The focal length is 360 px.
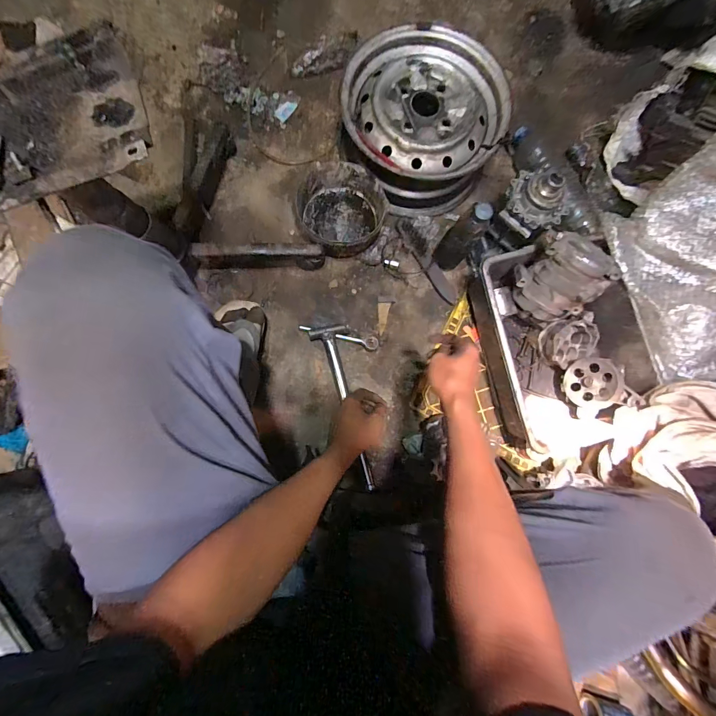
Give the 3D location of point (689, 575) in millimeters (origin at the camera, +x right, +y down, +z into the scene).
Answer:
(304, 200, 332)

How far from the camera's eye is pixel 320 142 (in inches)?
34.62

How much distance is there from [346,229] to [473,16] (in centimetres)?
65.3

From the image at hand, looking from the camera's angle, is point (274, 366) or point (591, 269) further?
point (274, 366)

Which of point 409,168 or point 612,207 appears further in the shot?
point 612,207

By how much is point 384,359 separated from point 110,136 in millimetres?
597

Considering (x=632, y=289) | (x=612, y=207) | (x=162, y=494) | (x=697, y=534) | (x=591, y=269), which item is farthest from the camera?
(x=612, y=207)

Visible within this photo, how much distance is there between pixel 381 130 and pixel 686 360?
739mm

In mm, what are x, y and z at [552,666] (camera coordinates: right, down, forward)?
(144, 228, 268)

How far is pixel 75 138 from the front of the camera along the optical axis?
1.376 ft

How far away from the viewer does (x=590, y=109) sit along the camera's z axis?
87.7 cm

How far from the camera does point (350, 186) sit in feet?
2.721

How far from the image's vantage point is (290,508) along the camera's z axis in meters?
0.395

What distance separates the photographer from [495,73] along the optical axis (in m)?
0.749

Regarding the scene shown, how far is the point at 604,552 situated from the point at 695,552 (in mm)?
72

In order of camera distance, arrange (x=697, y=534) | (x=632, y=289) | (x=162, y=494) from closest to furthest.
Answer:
(x=162, y=494) < (x=697, y=534) < (x=632, y=289)

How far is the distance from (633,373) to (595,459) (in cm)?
19.0

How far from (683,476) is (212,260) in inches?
38.02

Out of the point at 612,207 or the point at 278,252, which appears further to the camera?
the point at 612,207

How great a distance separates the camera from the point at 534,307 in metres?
0.708

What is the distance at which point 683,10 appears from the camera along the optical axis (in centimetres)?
77.6

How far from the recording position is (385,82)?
74.3 centimetres

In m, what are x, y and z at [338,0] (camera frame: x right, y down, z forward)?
(-0.051, -0.933, 0.945)
